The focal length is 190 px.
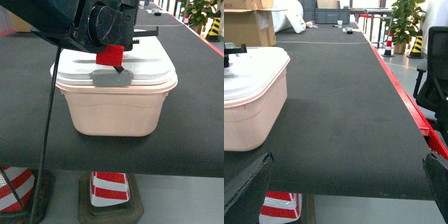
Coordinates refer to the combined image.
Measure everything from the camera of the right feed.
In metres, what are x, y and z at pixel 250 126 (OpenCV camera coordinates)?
(-0.173, 0.029, 0.370)

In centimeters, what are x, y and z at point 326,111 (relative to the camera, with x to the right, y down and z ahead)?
(-3.1, 0.0, 58.8)

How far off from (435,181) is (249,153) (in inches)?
16.13

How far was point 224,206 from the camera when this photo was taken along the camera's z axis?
0.203ft

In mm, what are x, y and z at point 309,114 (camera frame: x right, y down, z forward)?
(-83, 10, 567)

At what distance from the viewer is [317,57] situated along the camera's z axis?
3.790 ft

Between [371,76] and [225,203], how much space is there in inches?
33.98

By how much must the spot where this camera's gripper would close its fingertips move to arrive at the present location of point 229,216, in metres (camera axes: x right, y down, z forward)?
(-0.042, 0.011, -0.038)

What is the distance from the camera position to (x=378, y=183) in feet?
1.258

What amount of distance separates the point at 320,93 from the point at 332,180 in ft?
1.294

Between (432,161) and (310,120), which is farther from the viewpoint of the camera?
(310,120)

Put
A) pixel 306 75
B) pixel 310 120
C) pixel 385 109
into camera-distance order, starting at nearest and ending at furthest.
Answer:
1. pixel 310 120
2. pixel 385 109
3. pixel 306 75

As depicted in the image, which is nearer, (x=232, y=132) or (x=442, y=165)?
(x=442, y=165)

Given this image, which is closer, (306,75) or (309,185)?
(309,185)

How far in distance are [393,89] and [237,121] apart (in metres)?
0.590

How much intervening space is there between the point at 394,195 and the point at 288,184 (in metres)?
0.223

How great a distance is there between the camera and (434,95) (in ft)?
4.933

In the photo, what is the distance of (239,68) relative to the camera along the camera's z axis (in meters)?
0.413

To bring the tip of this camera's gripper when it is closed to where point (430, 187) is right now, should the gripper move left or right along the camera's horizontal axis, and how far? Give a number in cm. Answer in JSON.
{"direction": "right", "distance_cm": 4.3}

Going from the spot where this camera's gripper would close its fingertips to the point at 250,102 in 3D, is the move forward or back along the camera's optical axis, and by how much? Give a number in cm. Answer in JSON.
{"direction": "forward", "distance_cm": 24.0}

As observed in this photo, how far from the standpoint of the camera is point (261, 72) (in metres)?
0.387

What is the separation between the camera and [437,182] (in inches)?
3.53

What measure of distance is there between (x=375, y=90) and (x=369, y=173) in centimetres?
41.5

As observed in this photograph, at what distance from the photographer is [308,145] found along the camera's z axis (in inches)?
17.50

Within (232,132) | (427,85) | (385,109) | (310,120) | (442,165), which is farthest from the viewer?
(427,85)

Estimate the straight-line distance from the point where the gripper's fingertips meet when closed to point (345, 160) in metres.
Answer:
0.320

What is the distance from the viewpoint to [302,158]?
41.2 cm
